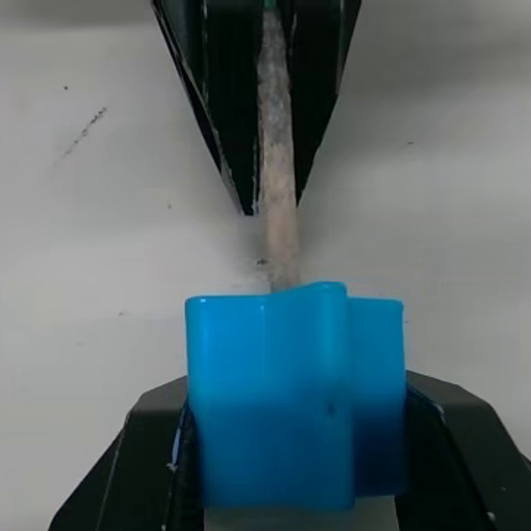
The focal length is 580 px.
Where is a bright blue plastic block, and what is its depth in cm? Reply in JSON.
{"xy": [298, 382], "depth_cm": 7.5}
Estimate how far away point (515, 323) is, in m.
0.108
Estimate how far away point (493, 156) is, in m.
0.121
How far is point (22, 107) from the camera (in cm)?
12.5
